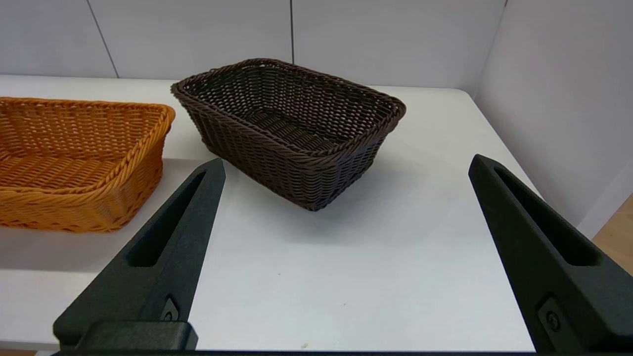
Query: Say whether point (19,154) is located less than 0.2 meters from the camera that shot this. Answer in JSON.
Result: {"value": false}
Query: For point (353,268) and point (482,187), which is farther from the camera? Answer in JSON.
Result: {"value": "point (353,268)"}
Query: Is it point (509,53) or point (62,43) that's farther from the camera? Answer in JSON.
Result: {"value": "point (62,43)"}
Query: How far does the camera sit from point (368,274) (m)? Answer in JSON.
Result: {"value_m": 0.324}
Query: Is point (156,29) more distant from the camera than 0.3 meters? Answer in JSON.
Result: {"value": true}
